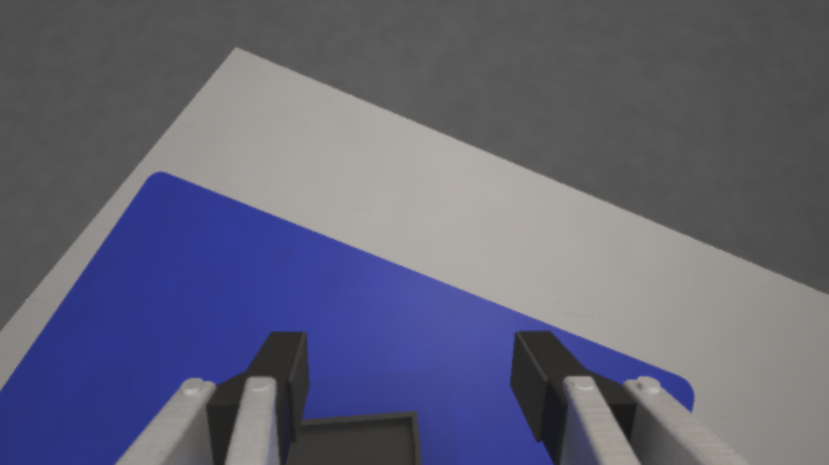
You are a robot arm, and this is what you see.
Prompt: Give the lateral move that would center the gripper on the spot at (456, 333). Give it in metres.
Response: 0.061 m to the right

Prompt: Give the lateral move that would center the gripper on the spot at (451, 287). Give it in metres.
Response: 0.059 m to the right

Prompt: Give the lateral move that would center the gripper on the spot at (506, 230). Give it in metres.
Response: 0.115 m to the right

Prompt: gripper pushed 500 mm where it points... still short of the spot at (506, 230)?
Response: no

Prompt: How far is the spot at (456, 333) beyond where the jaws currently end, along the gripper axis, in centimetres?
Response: 24.9 cm

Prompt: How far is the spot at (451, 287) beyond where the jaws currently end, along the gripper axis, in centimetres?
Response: 27.7 cm

